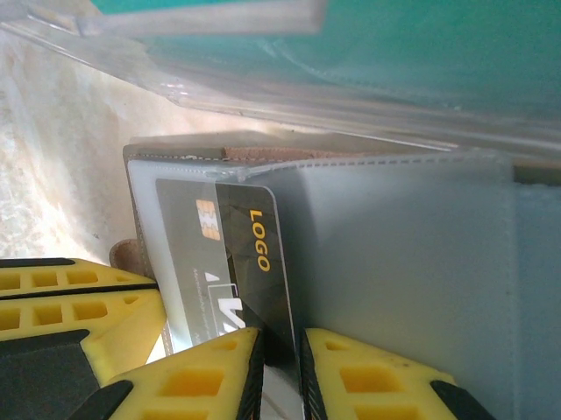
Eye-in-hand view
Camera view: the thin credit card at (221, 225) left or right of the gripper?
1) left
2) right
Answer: 1) left
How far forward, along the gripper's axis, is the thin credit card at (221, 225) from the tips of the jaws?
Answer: 1.3 centimeters
